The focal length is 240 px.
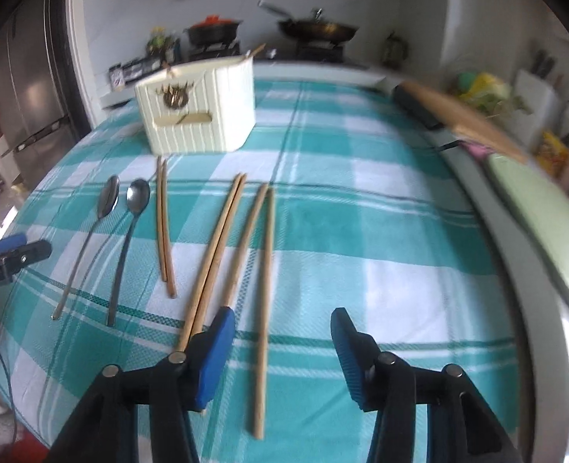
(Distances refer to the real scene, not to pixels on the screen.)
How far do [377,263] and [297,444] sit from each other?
161 mm

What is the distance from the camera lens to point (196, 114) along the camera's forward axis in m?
0.279

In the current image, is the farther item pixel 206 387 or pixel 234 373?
pixel 234 373

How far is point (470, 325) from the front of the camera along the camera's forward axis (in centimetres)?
15.3

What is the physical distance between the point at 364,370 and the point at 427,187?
0.294 metres

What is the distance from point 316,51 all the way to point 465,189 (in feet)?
2.551

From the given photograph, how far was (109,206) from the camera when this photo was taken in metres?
0.242

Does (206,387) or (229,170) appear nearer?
(206,387)

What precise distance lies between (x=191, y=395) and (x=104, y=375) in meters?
0.033

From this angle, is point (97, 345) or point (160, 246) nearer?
point (97, 345)

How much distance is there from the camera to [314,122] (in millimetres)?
402

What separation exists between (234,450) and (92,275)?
0.695ft

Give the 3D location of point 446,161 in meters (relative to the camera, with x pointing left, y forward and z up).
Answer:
(-0.275, 0.324, 0.124)

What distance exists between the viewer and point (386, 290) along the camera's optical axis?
0.598ft

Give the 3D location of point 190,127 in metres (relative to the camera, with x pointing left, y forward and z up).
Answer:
(0.131, 0.294, 0.148)

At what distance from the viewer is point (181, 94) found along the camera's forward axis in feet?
0.829

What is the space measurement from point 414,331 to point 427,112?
0.411 metres

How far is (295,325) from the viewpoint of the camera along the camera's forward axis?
0.164 metres

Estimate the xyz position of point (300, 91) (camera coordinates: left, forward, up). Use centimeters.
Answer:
(-4.1, 54.6, 36.6)

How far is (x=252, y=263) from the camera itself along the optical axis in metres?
0.201

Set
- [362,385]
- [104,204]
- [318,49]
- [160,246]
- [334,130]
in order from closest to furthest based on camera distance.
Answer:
[362,385] < [160,246] < [104,204] < [334,130] < [318,49]

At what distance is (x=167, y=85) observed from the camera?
0.795 ft

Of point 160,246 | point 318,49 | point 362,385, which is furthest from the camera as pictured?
point 318,49
